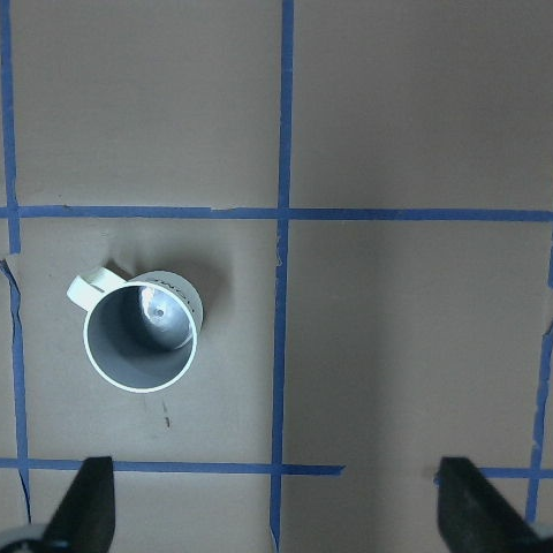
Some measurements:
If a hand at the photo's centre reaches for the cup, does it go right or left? left
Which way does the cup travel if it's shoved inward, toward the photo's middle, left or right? right
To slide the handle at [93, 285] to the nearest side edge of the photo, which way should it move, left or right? left
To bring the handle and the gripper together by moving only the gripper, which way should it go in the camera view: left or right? left
